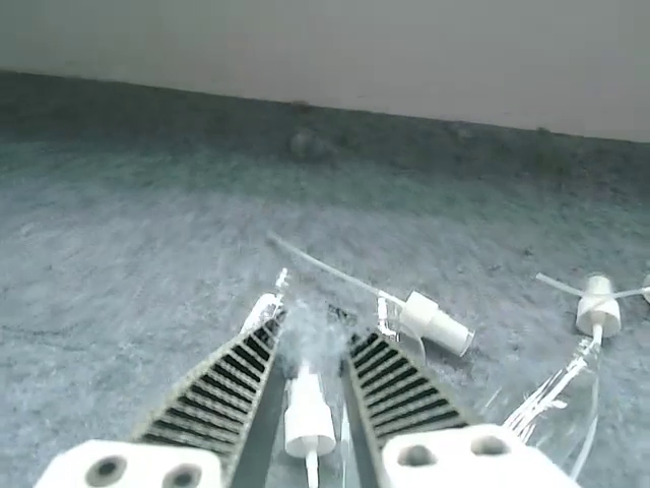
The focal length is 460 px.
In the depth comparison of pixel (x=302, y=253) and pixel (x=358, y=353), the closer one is pixel (x=358, y=353).
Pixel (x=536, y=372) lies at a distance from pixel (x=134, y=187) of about 0.299 m.
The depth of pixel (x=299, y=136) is 0.413 m.
